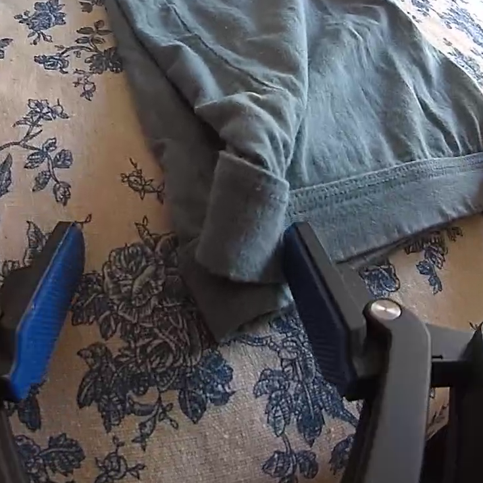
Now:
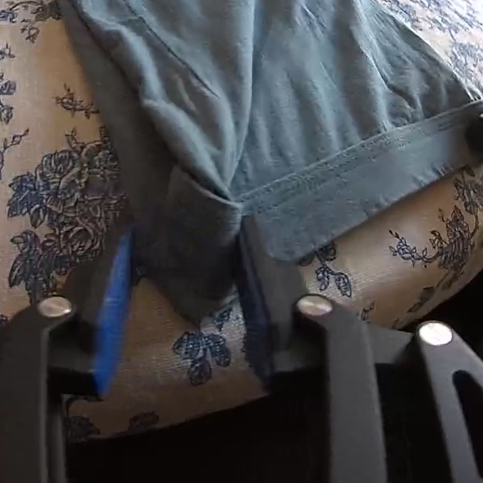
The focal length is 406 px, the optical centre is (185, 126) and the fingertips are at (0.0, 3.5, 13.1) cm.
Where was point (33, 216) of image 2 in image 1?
[102, 325]
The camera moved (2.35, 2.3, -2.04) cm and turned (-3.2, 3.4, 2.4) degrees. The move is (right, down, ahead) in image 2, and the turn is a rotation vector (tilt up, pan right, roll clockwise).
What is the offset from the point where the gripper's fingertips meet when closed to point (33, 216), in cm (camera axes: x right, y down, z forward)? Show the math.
In image 1: (102, 325)
Lens distortion: too large to triangulate
Depth: about 13.0 cm
Right of the camera: about -5.2 cm
Down from the camera: about 3.1 cm
From the fingertips = (right, down, depth) - fingertips = (-5.2, 3.1, 13.0) - (0.0, 3.5, 13.1) = (-5.2, -0.4, -0.1) cm
If I closed now, would that point be between the fingertips? no
